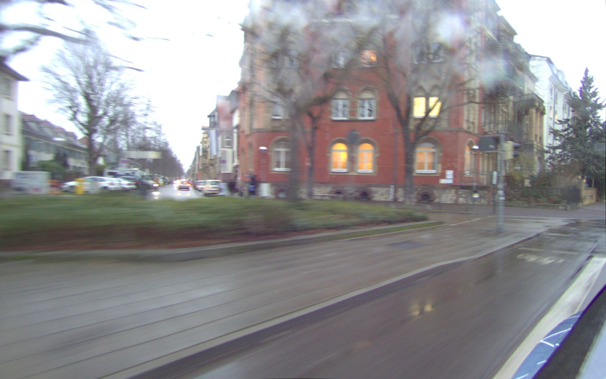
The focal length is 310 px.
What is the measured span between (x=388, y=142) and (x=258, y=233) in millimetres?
19355

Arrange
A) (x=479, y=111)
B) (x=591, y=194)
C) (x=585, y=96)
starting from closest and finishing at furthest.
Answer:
(x=479, y=111), (x=591, y=194), (x=585, y=96)

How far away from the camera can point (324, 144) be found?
24.7m

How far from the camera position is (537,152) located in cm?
3010

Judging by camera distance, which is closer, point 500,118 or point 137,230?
point 137,230

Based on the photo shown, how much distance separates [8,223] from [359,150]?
22.1 meters

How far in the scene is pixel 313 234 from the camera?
7383mm

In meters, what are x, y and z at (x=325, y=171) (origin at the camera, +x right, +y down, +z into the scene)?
(2.11, -1.07, 24.70)

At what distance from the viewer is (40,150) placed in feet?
141

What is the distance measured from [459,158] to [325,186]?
9808 millimetres

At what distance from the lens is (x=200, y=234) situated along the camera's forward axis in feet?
18.9

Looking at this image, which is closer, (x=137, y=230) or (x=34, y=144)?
(x=137, y=230)

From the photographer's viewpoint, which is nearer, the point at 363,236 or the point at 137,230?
the point at 137,230

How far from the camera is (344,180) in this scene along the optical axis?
2457cm

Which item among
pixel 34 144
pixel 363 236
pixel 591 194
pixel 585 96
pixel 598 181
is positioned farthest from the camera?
pixel 34 144

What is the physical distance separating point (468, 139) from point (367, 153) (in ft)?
23.9

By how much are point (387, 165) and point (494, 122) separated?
11.7 meters

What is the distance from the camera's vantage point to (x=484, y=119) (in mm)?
25507

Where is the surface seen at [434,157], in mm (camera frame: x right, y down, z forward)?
(10227, -2086, 23690)

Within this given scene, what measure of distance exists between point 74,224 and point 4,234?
0.92m

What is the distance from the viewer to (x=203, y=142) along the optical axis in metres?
77.1

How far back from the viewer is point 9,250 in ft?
15.9

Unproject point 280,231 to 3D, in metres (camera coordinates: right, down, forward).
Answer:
(-0.41, 0.98, 6.95)
